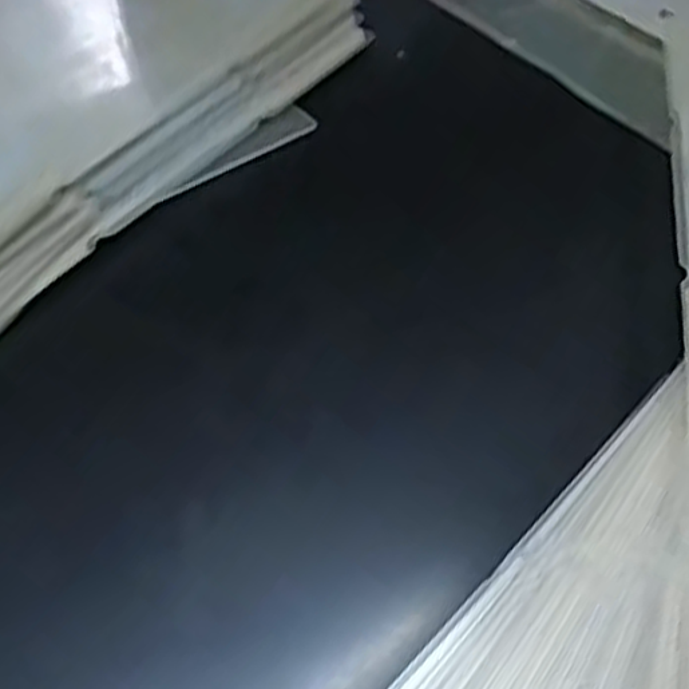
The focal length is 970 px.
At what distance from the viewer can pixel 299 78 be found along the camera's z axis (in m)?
0.425

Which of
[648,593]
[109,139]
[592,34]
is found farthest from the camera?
[592,34]

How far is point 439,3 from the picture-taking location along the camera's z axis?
0.485 metres

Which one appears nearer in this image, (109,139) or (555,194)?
(109,139)

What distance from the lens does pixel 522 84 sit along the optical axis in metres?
0.447

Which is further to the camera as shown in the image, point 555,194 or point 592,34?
point 592,34

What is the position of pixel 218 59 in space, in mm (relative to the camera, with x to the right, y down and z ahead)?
(-50, -114, 410)

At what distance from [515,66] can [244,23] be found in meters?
0.124

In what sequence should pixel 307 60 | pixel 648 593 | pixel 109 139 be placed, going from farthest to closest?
pixel 307 60 → pixel 109 139 → pixel 648 593

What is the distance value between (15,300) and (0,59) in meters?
0.109

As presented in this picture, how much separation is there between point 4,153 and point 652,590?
0.265 m

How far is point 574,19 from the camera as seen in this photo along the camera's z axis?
19.17 inches

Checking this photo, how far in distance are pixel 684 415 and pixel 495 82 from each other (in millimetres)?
219

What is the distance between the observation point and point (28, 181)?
357 mm

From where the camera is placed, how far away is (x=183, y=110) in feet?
1.303

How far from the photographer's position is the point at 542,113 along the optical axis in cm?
43.7

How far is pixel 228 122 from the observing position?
40.5cm

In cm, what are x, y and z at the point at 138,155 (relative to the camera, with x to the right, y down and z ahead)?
(-7.6, -7.0, 38.2)

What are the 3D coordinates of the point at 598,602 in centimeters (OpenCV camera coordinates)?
(6.8, 6.9, 25.2)

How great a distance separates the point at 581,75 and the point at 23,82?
23.6cm

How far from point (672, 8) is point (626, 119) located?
0.348ft

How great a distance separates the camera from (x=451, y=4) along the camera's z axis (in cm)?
48.3
